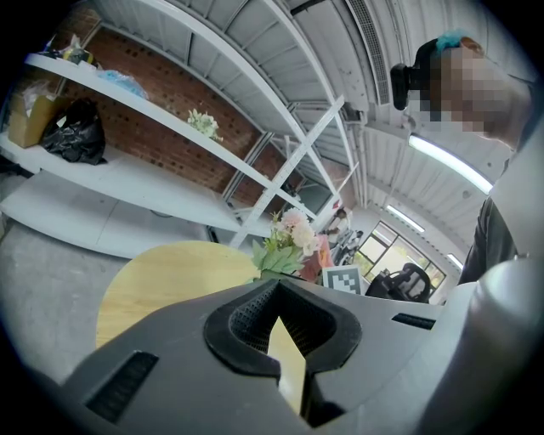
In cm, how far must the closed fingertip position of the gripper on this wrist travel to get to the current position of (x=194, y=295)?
28.8

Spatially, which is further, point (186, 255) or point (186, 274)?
point (186, 255)

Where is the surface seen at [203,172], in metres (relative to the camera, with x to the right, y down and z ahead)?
(-0.720, -0.452, 1.179)

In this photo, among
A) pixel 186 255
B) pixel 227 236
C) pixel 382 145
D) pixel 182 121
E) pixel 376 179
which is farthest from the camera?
pixel 376 179

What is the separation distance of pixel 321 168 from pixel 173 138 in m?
1.388

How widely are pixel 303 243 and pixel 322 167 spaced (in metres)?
1.149

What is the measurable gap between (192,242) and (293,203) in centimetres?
101.3

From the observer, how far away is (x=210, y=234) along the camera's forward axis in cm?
142.3

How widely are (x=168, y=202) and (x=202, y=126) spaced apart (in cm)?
49.0

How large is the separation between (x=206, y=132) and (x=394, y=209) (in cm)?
417.6

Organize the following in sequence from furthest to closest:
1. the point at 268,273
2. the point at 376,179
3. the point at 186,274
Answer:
the point at 376,179, the point at 186,274, the point at 268,273

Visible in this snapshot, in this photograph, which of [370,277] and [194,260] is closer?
[194,260]

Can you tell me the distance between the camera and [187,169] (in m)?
1.068

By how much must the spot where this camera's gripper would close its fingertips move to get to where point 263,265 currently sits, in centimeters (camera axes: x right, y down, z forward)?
(-3.1, 5.4, 16.6)

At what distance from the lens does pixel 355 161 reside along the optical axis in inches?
91.46

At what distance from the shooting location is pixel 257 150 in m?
1.293

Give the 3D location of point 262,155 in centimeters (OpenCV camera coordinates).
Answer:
(-14.6, -74.8, 145.4)

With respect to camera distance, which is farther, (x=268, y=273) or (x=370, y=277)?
(x=370, y=277)

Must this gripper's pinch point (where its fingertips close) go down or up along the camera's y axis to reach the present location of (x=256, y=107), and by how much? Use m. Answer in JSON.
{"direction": "up", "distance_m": 0.875}

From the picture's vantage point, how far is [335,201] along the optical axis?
1870mm

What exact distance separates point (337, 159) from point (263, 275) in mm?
1892

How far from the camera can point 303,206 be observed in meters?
1.433

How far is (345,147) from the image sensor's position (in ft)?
3.945

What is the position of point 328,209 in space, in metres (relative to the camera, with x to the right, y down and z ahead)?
(0.818, -0.118, 1.862)

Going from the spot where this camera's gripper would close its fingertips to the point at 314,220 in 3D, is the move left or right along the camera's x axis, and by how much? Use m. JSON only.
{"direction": "right", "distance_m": 0.554}

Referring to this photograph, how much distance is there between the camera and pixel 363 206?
4.361m

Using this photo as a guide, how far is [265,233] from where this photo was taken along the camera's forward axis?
1.269 meters
